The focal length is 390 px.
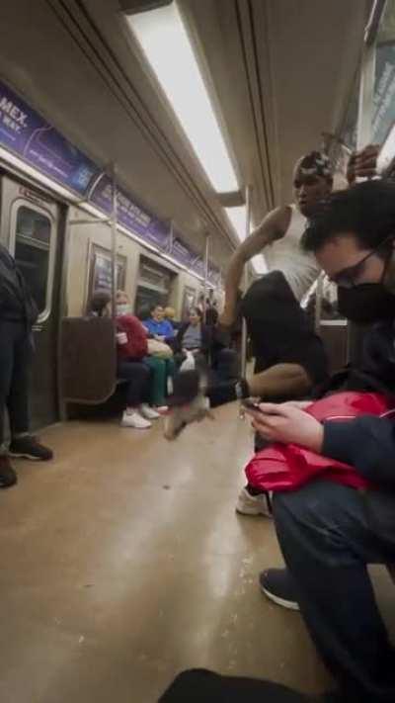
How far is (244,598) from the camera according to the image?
1383 millimetres

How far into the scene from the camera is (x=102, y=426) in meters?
3.83

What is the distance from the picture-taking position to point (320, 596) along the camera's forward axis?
812 mm

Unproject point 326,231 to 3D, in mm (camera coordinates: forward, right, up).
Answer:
(992, 331, 306)

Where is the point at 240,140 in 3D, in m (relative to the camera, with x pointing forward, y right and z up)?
(3.17, 0.35, 1.72)

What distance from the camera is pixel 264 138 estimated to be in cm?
322

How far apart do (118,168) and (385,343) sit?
3.90 meters

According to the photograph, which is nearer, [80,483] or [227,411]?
[80,483]

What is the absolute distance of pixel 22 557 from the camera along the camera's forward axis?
160cm

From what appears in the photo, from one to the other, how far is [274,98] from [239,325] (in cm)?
169

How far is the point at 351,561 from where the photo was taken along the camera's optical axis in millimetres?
801

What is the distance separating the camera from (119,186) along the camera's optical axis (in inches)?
178

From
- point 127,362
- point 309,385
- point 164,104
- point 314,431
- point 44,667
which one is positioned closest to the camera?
point 314,431

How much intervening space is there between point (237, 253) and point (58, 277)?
2.66m

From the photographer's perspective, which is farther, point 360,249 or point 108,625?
point 108,625

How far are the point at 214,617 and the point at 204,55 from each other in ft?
8.44

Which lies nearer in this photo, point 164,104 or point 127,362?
point 164,104

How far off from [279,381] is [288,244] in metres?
0.57

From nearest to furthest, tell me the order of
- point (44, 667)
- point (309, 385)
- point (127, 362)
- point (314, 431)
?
point (314, 431) < point (44, 667) < point (309, 385) < point (127, 362)

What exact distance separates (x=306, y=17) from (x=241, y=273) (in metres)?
1.41

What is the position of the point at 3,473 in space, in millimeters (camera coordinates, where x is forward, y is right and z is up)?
(2330, -1169, -732)

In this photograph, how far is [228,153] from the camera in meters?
3.15

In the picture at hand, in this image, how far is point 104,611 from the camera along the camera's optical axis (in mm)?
1307
